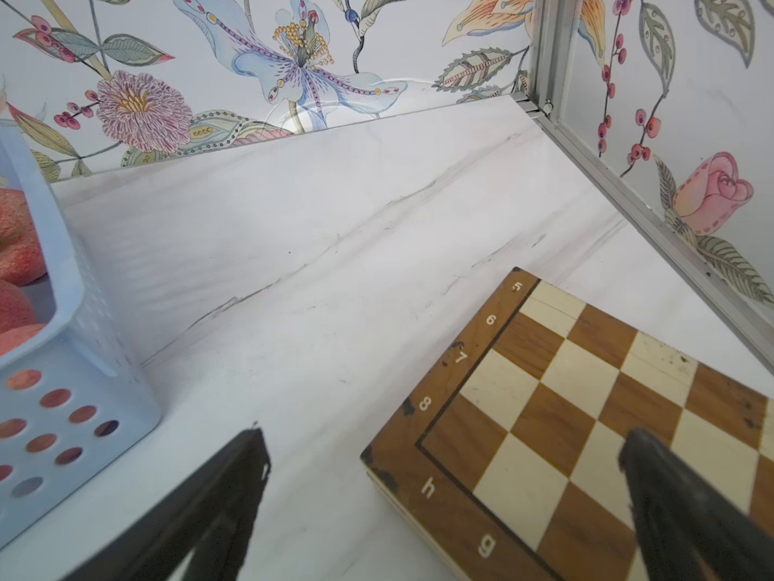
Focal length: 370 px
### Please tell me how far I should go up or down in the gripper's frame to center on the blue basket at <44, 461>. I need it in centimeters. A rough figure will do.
down 5 cm

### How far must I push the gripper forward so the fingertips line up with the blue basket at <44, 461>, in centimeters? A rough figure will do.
about 3 cm

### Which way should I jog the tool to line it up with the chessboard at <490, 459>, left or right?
right

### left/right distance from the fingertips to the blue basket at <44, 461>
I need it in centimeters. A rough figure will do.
left 16 cm

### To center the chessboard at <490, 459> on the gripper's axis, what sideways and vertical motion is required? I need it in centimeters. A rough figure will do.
right 2 cm; down 4 cm

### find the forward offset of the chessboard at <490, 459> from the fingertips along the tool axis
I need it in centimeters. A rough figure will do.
about 3 cm

